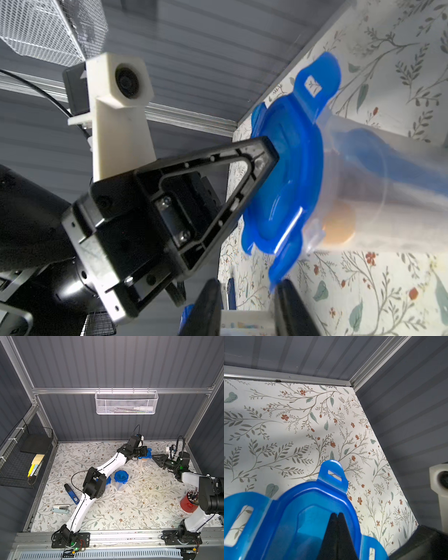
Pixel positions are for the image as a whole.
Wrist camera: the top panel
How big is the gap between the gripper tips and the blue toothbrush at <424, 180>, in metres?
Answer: The fingertips are 0.113m from the blue toothbrush at <424, 180>.
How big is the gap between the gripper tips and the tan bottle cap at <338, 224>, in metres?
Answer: The fingertips are 0.053m from the tan bottle cap at <338, 224>.
